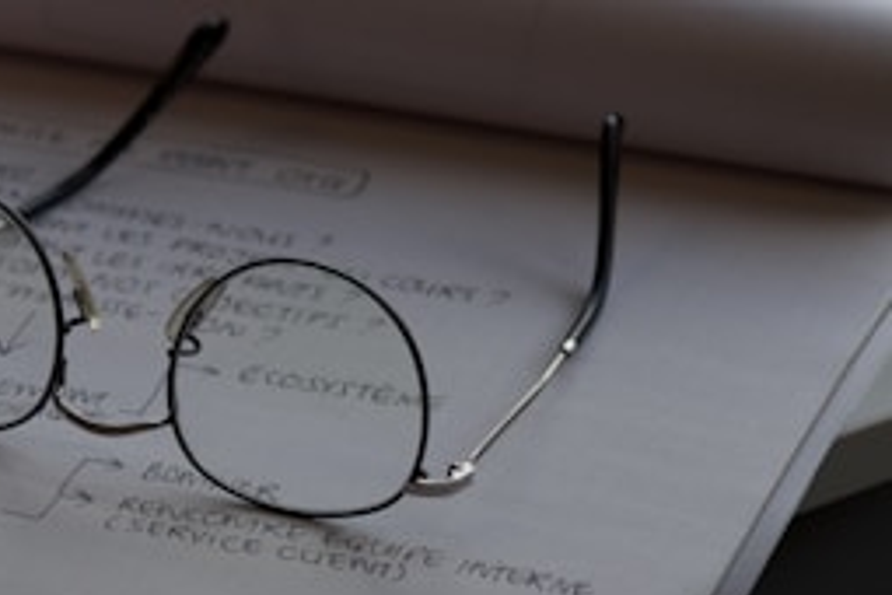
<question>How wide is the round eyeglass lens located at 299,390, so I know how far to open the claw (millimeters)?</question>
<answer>53 mm</answer>
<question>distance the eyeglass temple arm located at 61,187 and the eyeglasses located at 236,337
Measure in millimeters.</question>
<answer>88 mm</answer>
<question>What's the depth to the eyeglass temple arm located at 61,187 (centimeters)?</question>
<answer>101.1 cm</answer>
